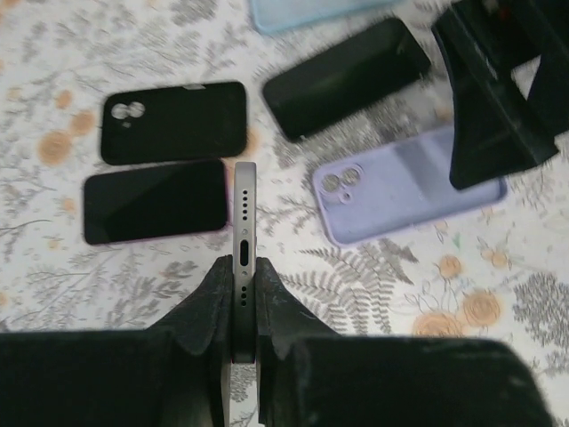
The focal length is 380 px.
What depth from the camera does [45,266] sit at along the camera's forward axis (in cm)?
36.0

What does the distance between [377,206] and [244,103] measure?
158 mm

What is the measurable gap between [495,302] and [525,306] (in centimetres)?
2.2

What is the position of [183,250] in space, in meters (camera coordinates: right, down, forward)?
(-0.095, 0.034, 0.350)

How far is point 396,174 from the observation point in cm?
34.5

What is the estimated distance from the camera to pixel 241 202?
5.01 inches

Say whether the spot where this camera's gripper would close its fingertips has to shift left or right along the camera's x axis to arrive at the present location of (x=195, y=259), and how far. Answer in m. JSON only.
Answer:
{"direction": "left", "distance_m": 0.068}

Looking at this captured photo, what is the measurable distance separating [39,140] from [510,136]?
16.72 inches

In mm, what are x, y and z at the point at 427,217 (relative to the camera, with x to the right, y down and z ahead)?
(120, 3, 335)

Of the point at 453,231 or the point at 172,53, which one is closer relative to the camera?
the point at 453,231

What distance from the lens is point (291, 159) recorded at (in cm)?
35.8

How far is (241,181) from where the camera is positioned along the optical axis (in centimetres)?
12.9

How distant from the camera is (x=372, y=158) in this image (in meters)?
0.349

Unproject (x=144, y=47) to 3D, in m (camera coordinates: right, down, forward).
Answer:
(-0.150, -0.177, 0.397)

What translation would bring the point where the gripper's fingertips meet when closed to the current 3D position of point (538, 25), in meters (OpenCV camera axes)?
(0.143, -0.116, 0.057)

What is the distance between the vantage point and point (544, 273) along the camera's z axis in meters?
0.321

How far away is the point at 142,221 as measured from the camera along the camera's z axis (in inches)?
13.84

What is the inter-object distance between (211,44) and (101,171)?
0.172 m

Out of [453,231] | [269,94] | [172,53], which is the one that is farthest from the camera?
[172,53]

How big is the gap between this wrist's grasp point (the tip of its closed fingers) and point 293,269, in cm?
19.4

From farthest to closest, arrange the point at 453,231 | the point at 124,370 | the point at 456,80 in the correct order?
the point at 453,231, the point at 456,80, the point at 124,370

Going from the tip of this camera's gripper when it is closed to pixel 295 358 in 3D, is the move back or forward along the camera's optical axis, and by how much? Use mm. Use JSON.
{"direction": "back", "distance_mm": 113}

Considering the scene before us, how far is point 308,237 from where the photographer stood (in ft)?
1.124

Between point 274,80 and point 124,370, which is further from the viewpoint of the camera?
point 274,80

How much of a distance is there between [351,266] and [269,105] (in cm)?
16.5

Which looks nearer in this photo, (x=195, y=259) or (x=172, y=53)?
(x=195, y=259)

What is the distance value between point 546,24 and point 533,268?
196mm
